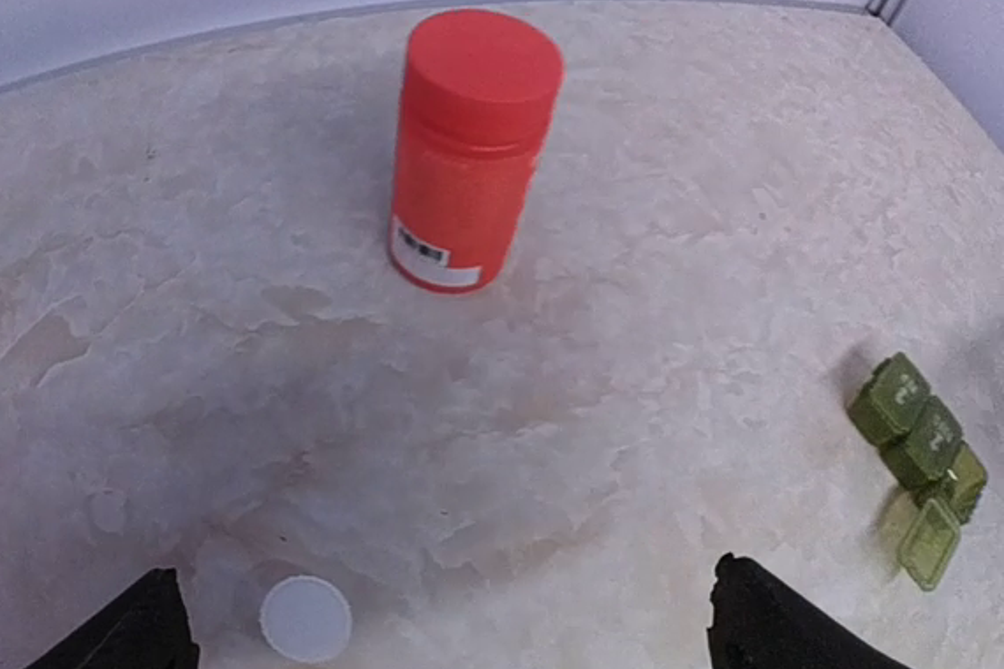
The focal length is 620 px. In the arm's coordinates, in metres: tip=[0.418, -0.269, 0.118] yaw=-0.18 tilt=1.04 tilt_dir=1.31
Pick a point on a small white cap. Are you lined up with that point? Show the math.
Small white cap: at (305, 613)
Going straight down, the gripper lands at: (407, 634)
Offset right in the image ≈ -0.033 m
Offset up in the image ≈ 0.005 m
Image right, in the arm's axes = (cos(yaw), sin(yaw)) = (cos(-0.18), sin(-0.18)) = (0.984, -0.179)
Image up, in the arm's axes = (-sin(yaw), cos(yaw)) = (0.179, 0.984)
Move = offset right * image right + offset up * image up = -0.033 * (0.984, -0.179) + 0.005 * (0.179, 0.984) = (-0.032, 0.011) m
New position = tip + move = (0.418, -0.269) + (-0.032, 0.011) = (0.386, -0.258) m
Distance to move = sqrt((-0.032)^2 + 0.011^2) = 0.034 m
Lined up (within 0.02 m)? 0.034 >= 0.02, so no
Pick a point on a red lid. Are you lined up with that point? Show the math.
Red lid: at (481, 69)
Going straight down, the gripper lands at: (407, 634)
Offset right in the image ≈ 0.014 m
Offset up in the image ≈ 0.149 m
Image right, in the arm's axes = (cos(yaw), sin(yaw)) = (cos(-0.18), sin(-0.18)) = (0.984, -0.179)
Image up, in the arm's axes = (-sin(yaw), cos(yaw)) = (0.179, 0.984)
Move = offset right * image right + offset up * image up = 0.014 * (0.984, -0.179) + 0.149 * (0.179, 0.984) = (0.040, 0.144) m
New position = tip + move = (0.418, -0.269) + (0.040, 0.144) = (0.458, -0.125) m
Distance to move = sqrt(0.040^2 + 0.144^2) = 0.149 m
Lined up (within 0.02 m)? 0.149 >= 0.02, so no
